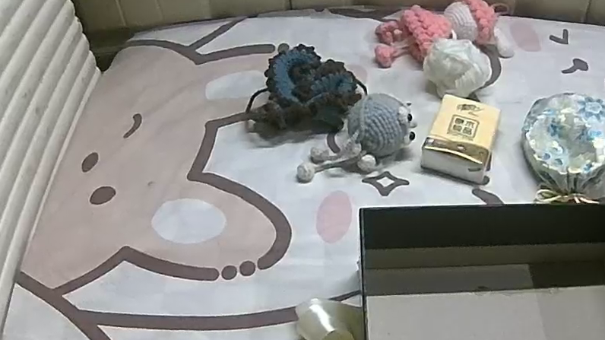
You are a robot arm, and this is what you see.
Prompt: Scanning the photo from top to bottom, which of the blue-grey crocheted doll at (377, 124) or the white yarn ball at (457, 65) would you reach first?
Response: the white yarn ball

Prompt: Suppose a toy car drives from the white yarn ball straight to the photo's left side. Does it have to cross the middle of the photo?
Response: yes

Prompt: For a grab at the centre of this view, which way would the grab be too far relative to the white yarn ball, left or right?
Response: left

